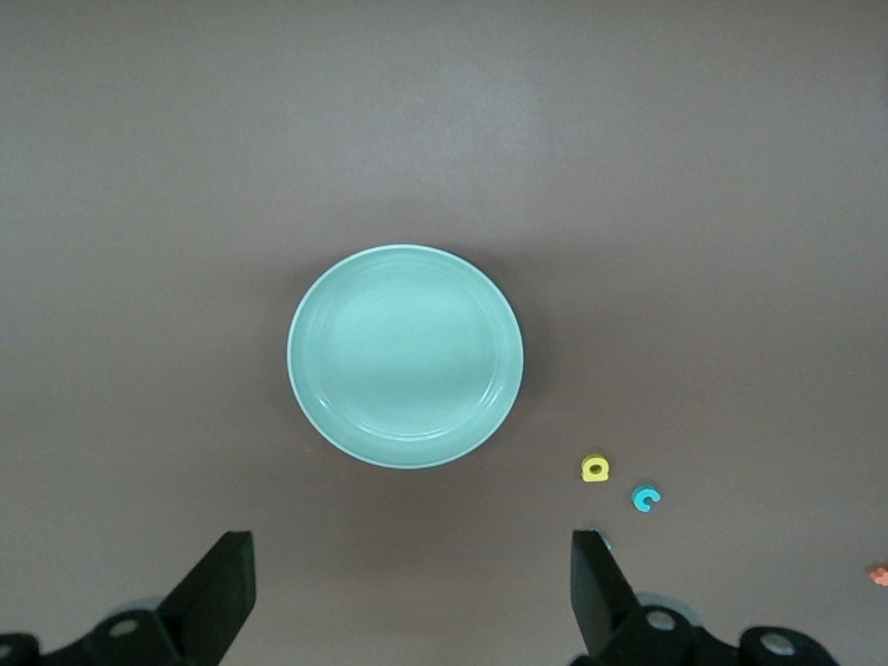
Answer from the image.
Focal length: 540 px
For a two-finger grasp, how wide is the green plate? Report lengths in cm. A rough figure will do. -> 20 cm.
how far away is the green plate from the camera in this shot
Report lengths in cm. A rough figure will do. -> 48 cm.
